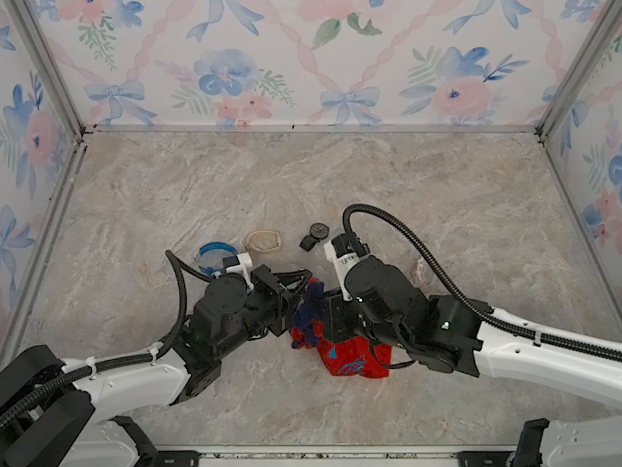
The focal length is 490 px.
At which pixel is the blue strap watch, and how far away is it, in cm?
(212, 258), 100.7 cm
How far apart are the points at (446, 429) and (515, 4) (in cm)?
82.9
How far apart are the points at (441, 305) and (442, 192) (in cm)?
56.9
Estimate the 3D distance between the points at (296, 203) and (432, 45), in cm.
46.5
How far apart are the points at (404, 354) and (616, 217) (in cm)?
54.9
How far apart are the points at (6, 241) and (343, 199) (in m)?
0.701
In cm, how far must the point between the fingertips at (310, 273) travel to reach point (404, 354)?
24.3
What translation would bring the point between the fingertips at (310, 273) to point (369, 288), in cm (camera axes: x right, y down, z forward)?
5.7, -2.8, -23.8
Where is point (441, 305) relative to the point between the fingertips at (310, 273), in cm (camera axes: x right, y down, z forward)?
14.6, -0.5, -22.7
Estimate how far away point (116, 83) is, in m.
1.167
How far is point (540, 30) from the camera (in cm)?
106.3
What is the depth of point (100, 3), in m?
1.010
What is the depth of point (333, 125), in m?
1.272
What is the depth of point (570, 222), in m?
1.068
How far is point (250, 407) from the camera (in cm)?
82.9
